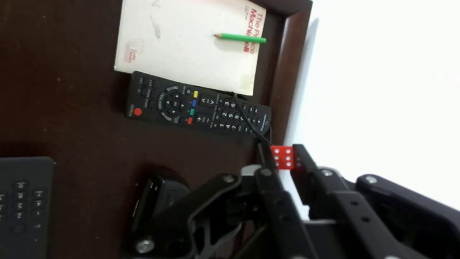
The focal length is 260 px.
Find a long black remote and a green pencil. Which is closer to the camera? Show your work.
Long black remote: at (166, 101), depth ≈ 29.6 cm
Green pencil: at (224, 36), depth ≈ 33.8 cm
Depths: 29.6 < 33.8
Answer: long black remote
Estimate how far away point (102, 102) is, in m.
0.276
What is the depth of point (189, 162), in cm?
35.9
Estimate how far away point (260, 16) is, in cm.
36.8
